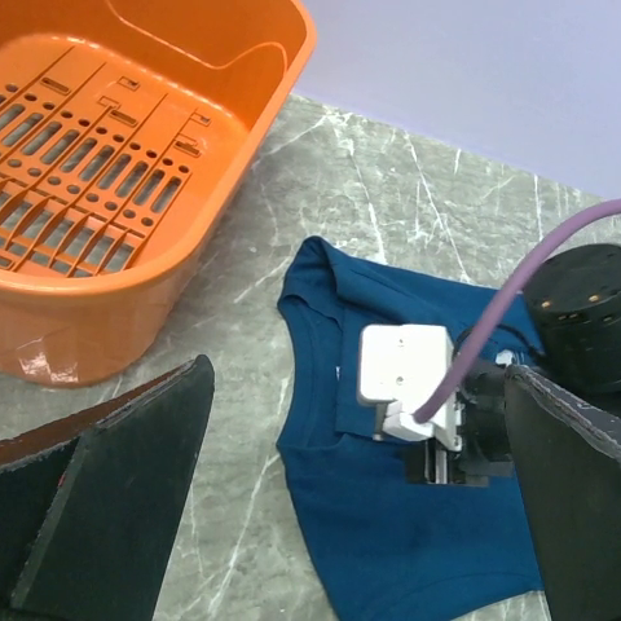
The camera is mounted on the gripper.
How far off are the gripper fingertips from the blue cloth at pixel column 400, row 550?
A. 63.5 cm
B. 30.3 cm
B
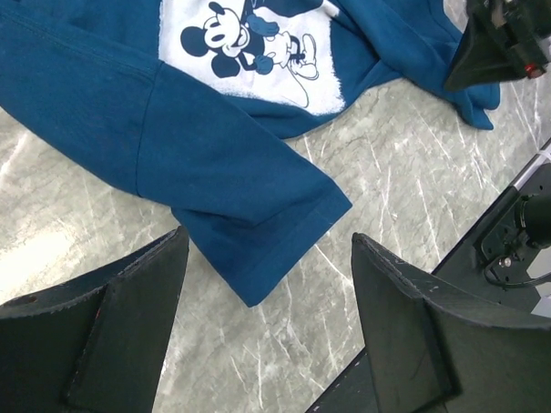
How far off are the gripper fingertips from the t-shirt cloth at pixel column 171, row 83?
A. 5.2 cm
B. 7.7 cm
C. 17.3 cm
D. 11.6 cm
C
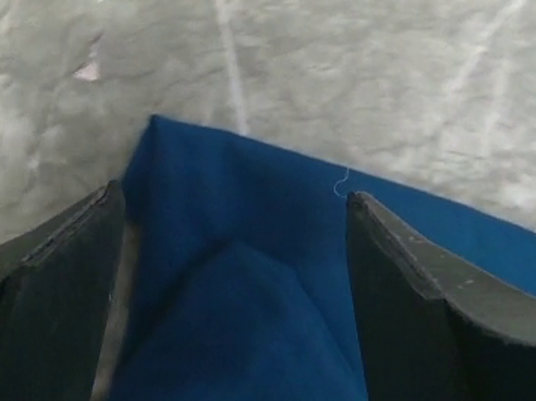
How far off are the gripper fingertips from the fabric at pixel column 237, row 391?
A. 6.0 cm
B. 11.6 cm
A
